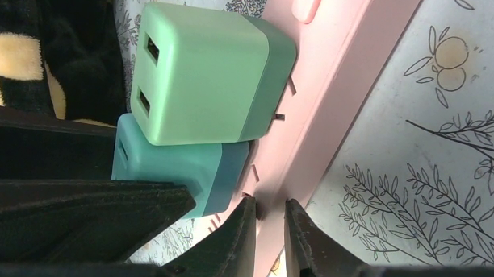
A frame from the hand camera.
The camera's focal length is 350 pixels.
in the photo, does the teal plug have to go down or up to get to the strip? up
In terms of the image's left and right, which way does the teal plug go to reach the strip? right
